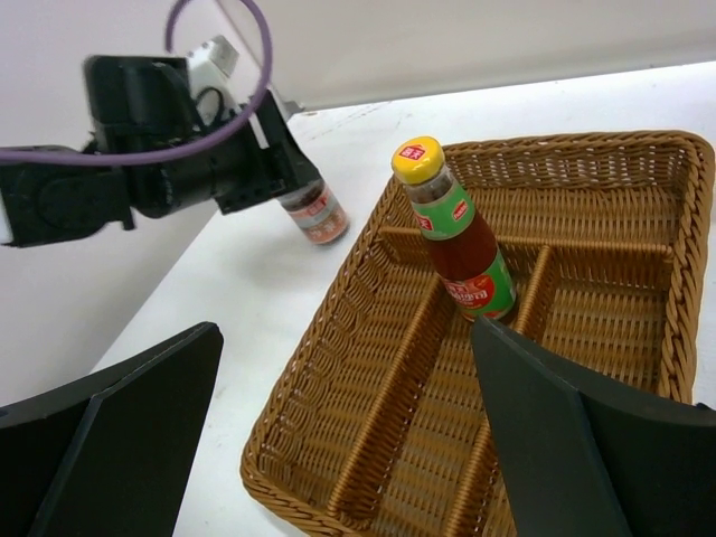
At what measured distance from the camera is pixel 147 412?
0.097m

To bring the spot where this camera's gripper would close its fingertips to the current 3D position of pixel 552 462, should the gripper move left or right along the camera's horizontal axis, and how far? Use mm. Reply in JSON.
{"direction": "right", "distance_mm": 43}

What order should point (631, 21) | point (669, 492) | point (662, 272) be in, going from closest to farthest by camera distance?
point (669, 492) < point (662, 272) < point (631, 21)

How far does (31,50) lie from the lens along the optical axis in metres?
0.610

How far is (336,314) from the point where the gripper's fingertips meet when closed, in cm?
28.5

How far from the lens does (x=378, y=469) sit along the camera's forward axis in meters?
0.344

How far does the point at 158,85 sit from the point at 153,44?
52.9cm

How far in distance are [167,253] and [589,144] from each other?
2.305 ft

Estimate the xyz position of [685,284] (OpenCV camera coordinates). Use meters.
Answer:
(0.216, 0.008, 0.288)

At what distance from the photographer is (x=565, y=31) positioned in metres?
0.559

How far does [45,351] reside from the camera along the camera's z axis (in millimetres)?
675

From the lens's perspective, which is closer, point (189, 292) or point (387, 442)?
point (387, 442)

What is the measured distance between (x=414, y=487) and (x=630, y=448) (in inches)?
12.40

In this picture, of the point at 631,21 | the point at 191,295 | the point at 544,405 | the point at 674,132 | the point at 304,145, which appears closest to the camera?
the point at 544,405

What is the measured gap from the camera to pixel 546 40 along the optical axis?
1.903 feet

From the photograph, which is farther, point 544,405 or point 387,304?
point 387,304

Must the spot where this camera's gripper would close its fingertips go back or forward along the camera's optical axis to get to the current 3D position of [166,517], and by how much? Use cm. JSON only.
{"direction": "back", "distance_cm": 4.3}

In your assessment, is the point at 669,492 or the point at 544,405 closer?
the point at 669,492

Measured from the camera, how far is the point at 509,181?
475 millimetres

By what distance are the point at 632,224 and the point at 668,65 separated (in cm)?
27.7

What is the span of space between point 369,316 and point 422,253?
8.6 centimetres

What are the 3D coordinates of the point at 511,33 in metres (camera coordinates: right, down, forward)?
(0.207, -0.326, 0.594)

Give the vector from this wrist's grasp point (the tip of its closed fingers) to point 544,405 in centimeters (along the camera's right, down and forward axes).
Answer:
(4.3, 0.8, -5.9)

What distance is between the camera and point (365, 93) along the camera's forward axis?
0.821m

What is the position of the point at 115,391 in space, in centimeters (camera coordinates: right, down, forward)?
(-4.8, 2.4, 8.7)

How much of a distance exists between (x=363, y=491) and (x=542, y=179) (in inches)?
13.55

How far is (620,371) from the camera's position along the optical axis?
12.65 inches
